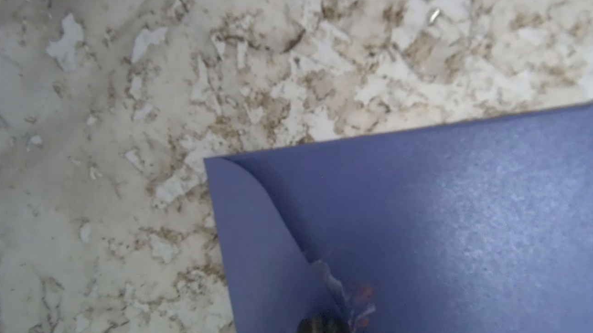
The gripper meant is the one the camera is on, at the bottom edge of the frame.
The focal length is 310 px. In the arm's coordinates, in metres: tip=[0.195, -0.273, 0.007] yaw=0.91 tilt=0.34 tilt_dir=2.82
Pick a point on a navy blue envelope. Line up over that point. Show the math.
Navy blue envelope: at (435, 235)
Where the gripper would land: (316, 330)
Error right in the image ≈ 0.034 m
Error up in the image ≈ 0.031 m
Image right, in the arm's axes = (cos(yaw), sin(yaw)) = (cos(0.91), sin(0.91)) = (0.614, 0.790)
Image up, in the arm's axes = (-sin(yaw), cos(yaw)) = (-0.790, 0.614)
Move = error right × image right + error up × image up = 0.034 × (0.614, 0.790) + 0.031 × (-0.790, 0.614) = (-0.004, 0.046) m
New position = tip + move = (0.195, -0.273) + (-0.004, 0.046) = (0.191, -0.227) m
Distance to move = √((-0.004)² + 0.046²) = 0.046 m
Lined up already (within 0.02 m)? 0.046 ≥ 0.02, so no
